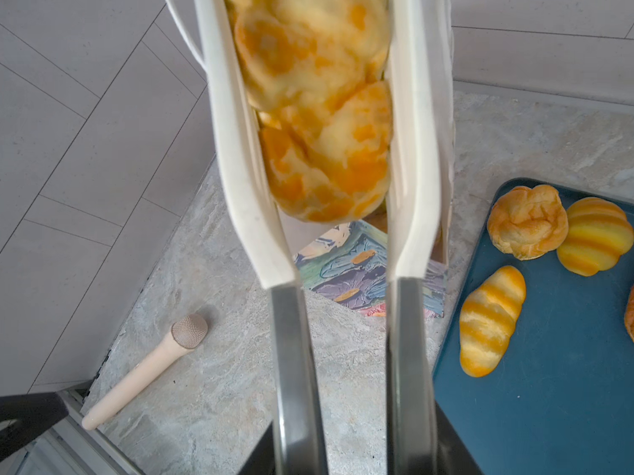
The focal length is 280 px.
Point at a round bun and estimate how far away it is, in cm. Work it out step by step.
Pixel: (526, 221)
Endpoints: (513, 188), (540, 255)
Size in the image = √((540 − 513)² + (255 − 188)²) = 72 px
Physical size ≈ 8.4 cm
Distance = focal length × physical size ÷ size in the image = 280 × 8.4 ÷ 72 = 32.7 cm
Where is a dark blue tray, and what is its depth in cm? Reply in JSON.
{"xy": [576, 406], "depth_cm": 31.2}
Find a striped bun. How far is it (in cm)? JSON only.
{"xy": [593, 234], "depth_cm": 31.9}
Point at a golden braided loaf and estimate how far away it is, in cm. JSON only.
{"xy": [322, 113], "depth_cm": 8.4}
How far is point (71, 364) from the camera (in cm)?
50.8
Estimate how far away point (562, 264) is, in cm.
34.9
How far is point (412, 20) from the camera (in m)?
0.073
